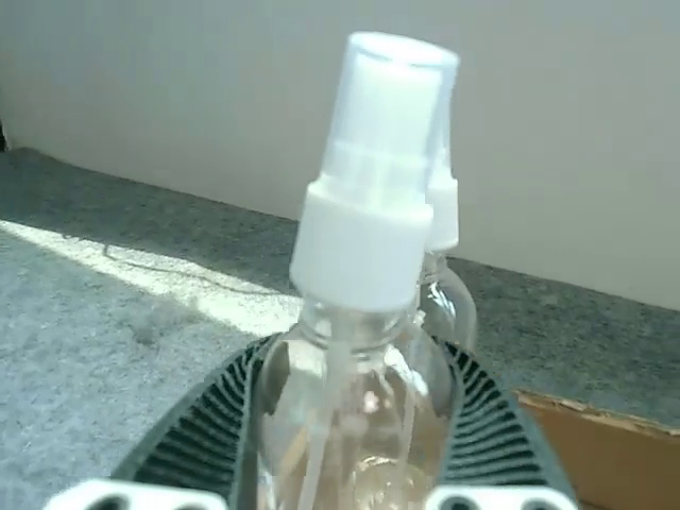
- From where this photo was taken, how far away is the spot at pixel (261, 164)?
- approximately 40.9 cm
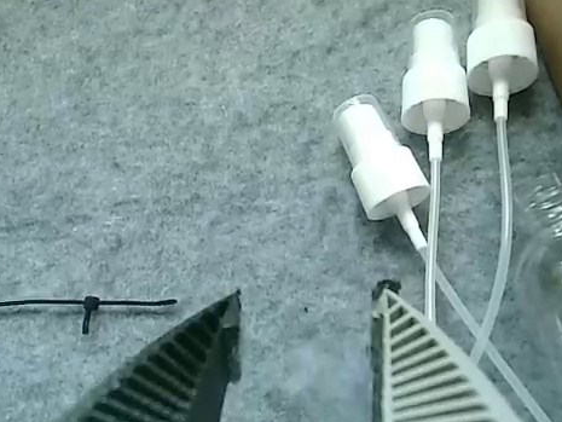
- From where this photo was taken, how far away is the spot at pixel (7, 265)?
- approximately 22.2 cm
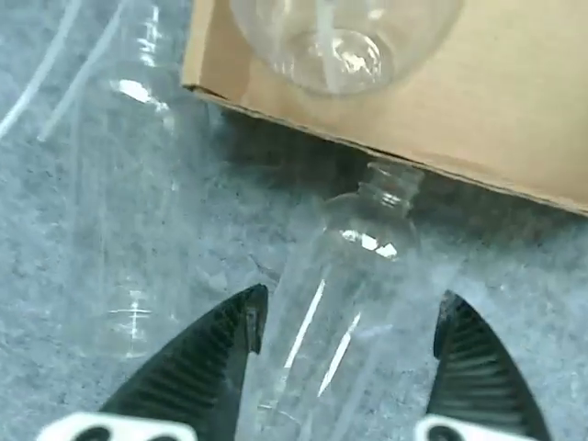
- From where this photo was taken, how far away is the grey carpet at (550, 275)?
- approximately 15.4 cm
